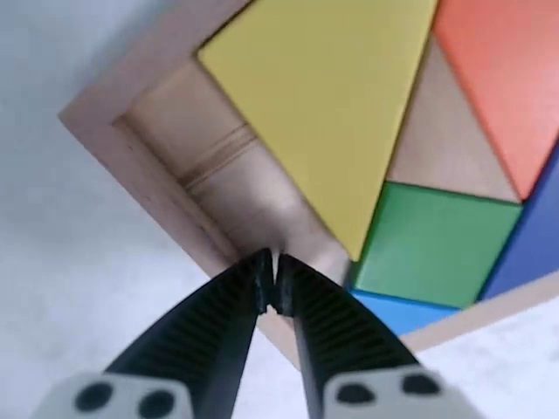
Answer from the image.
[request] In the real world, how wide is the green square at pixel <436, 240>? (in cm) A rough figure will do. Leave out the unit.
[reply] 5
